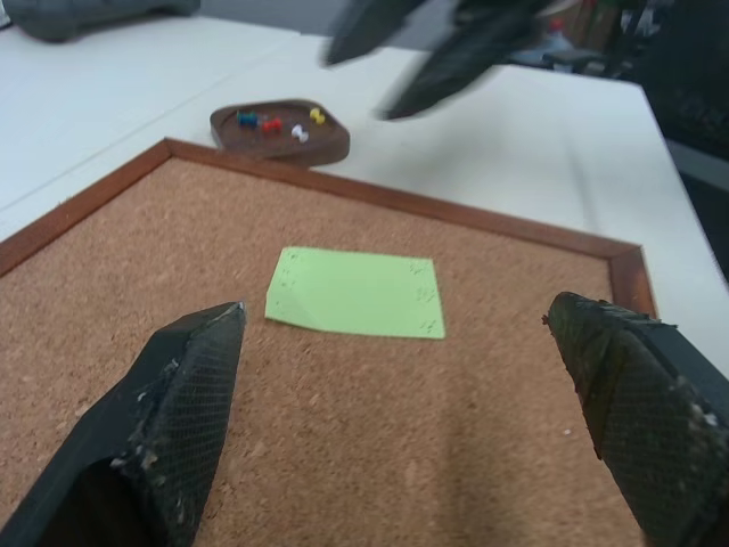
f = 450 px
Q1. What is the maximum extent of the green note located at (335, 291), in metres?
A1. 0.076 metres

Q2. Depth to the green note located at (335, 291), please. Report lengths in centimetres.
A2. 20.1 centimetres

